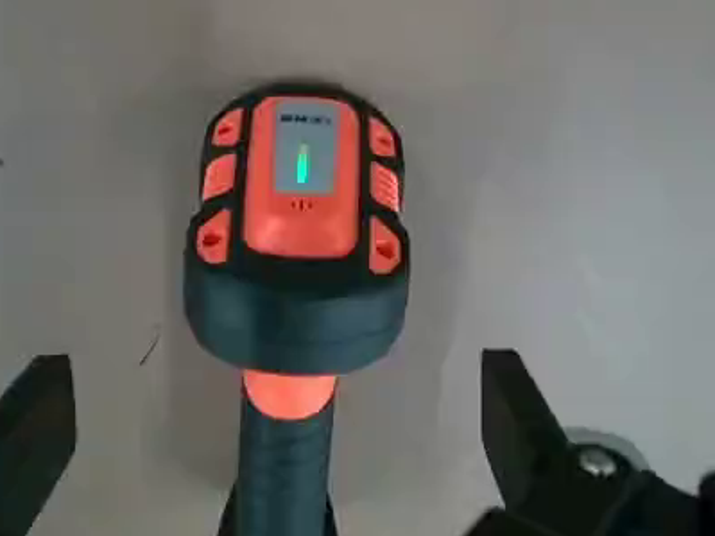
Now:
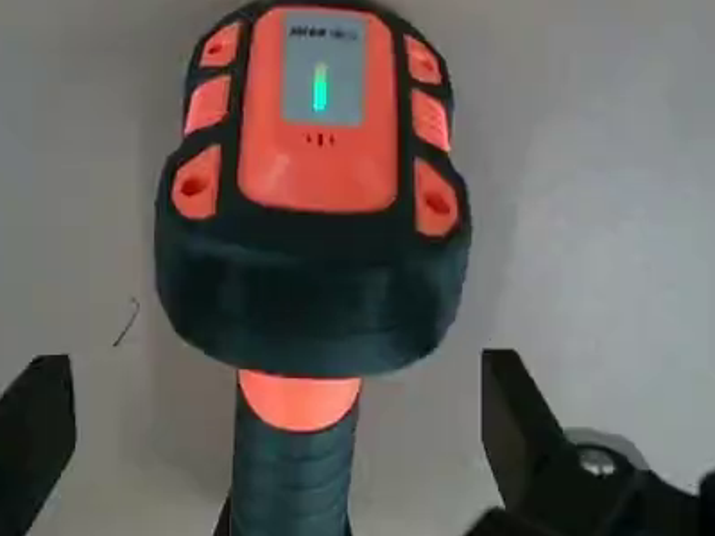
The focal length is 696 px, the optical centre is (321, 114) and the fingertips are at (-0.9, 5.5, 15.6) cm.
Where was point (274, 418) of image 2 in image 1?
[272, 409]
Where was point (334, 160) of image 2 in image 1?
[311, 220]
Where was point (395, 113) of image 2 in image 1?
[357, 183]
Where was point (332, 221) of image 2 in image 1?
[310, 264]
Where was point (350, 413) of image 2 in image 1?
[329, 403]
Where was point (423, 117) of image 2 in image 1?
[379, 184]
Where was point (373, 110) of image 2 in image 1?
[341, 181]
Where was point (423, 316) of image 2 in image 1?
[377, 330]
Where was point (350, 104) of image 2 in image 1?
[324, 177]
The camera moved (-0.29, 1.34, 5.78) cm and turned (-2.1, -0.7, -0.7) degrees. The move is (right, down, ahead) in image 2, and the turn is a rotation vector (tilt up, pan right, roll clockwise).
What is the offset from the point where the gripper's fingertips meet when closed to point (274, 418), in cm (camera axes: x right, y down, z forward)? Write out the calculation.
In image 1: (272, 409)
Lens distortion: small
With the camera's turn undone = (272, 409) rotated by (2.1, 0.7, 0.7) degrees = (278, 379)
Disparity in y = 379 - 418 = -39 px
Pixels from centre = 379 - 114 = 265 px
Depth = (focal length * move down - pixels from centre * move ahead) / disparity = (696 * 1.34 - 265 * 5.78) / (-39) = (932.64 - 1531.7) / (-39) = -599.06 / (-39) = 15.4 cm
Right of the camera = (x - centre x) * depth / focal length = (274 - 321) * 15.4 / 696 = -1.0 cm
Down from the camera = (y - centre y) * depth / focal length = (418 - 114) * 15.4 / 696 = 6.7 cm
From the fingertips = (right, down, depth) - fingertips = (-1.0, 6.7, 15.4) - (-0.9, 5.5, 15.6) = (-0.1, 1.2, -0.2) cm
Between the fingers? maybe
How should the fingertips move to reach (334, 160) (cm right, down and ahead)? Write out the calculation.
In image 1: (311, 220)
Lens distortion: small
With the camera's turn undone = (311, 220) rotated by (2.1, 0.7, 0.7) degrees = (318, 194)
Disparity in y = 194 - 160 = 34 px
Pixels from centre = 194 - 114 = 80 px
Depth = (focal length * move down - pixels from centre * move ahead) / disparity = (696 * 1.34 - 80 * 5.78) / 34 = (932.64 - 462.4) / 34 = 470.24 / 34 = 13.8 cm
Right of the camera = (x - centre x) * depth / focal length = (334 - 321) * 13.8 / 696 = 0.3 cm
Down from the camera = (y - centre y) * depth / focal length = (160 - 114) * 13.8 / 696 = 0.9 cm
From the fingertips = (right, down, depth) - fingertips = (0.3, 0.9, 13.8) - (-0.9, 5.5, 15.6) = (1.2, -4.6, -1.8) cm
Between the fingers? no
